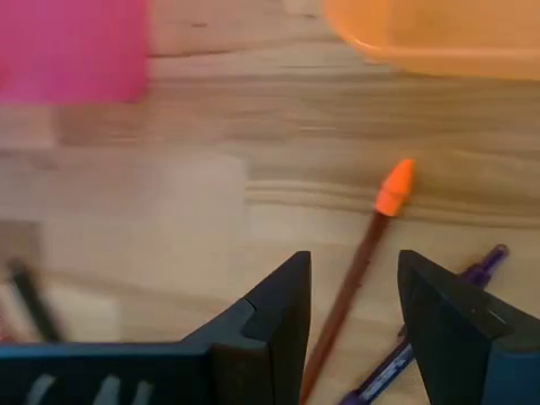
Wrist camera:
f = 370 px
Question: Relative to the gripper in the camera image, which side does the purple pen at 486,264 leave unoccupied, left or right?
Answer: left

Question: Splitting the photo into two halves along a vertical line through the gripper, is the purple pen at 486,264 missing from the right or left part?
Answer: left

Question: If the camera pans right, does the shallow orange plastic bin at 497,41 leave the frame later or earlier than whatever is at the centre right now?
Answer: later

